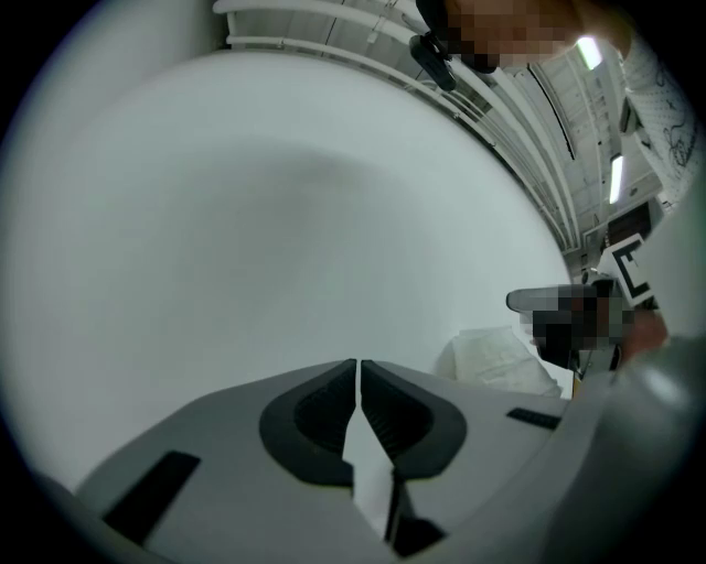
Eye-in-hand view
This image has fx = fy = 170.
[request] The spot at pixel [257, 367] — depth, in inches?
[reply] 4.3 inches
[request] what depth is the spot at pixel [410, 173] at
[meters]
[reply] 0.257 meters
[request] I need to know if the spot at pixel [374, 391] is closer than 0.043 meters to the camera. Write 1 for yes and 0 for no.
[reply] 0
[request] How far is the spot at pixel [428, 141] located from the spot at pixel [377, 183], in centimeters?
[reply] 31.1 centimeters
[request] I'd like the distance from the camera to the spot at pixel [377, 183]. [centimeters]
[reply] 21.4 centimeters
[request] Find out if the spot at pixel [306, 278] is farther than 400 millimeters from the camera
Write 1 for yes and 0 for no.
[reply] 0
